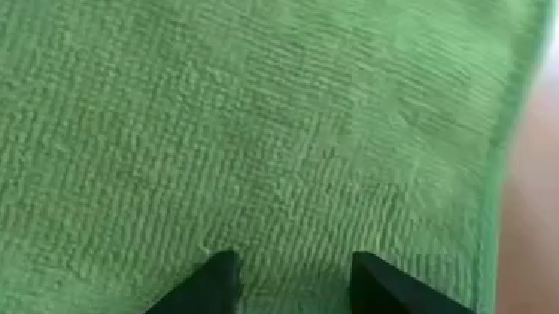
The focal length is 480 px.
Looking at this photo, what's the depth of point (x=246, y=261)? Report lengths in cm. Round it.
It's 11 centimeters away.
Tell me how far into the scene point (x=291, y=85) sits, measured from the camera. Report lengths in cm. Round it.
Roughly 11 centimeters from the viewpoint.
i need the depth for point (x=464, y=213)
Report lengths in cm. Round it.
The camera is 12 centimeters from point (x=464, y=213).
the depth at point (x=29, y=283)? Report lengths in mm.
The camera is 90 millimeters from point (x=29, y=283).
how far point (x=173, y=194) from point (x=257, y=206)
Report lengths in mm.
It comes to 19 millimeters.
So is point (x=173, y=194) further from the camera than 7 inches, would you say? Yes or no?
No
